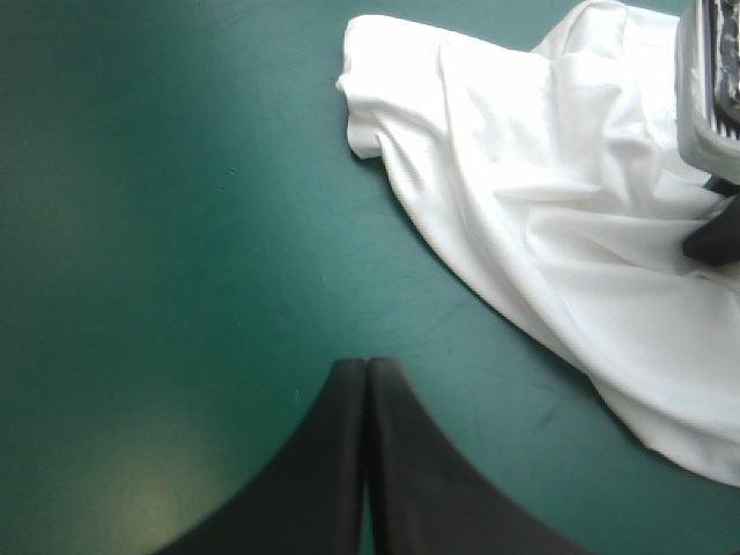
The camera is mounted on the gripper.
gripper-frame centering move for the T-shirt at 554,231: right by 114 mm, then down by 40 mm
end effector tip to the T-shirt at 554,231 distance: 254 mm
